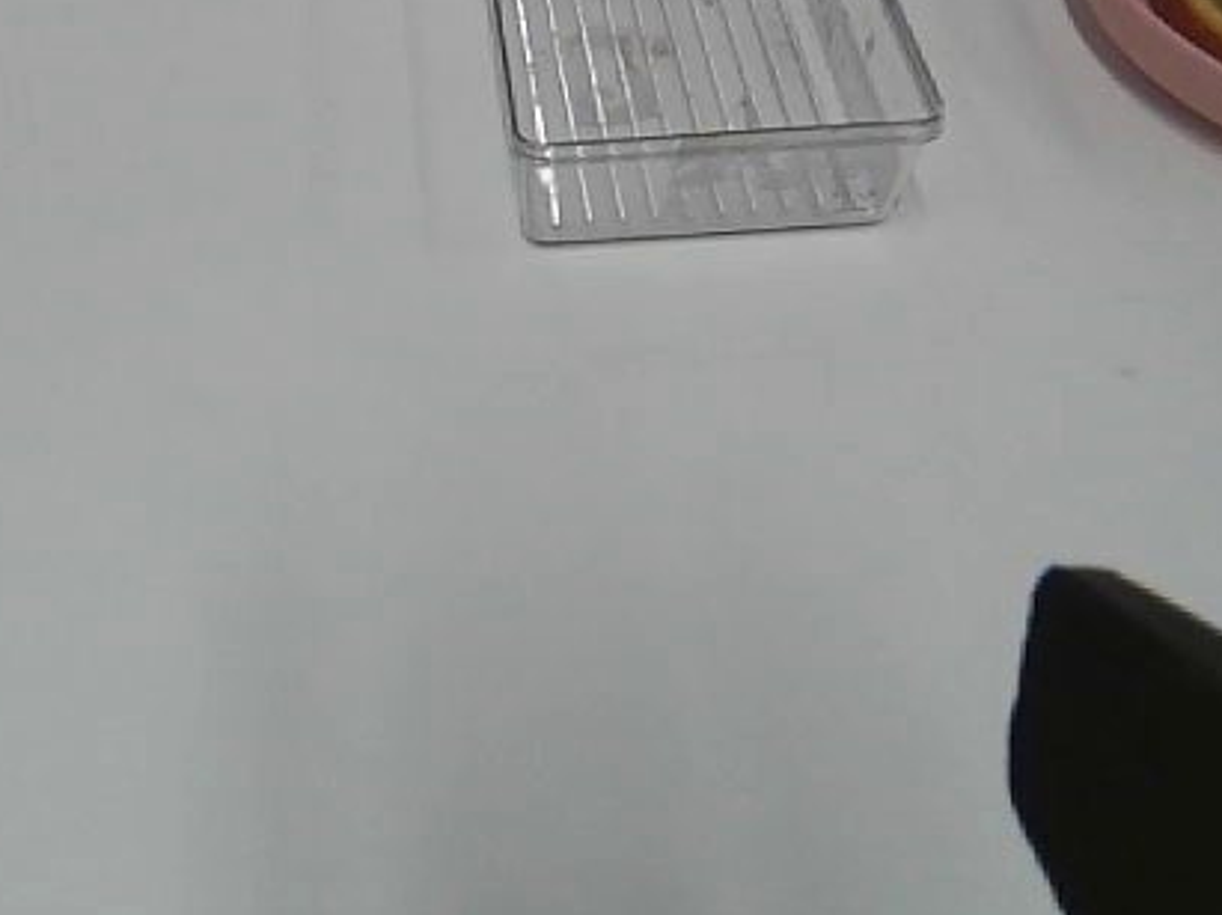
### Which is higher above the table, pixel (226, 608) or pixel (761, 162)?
Pixel (761, 162) is higher.

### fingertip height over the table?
The drop is 9.5 in.

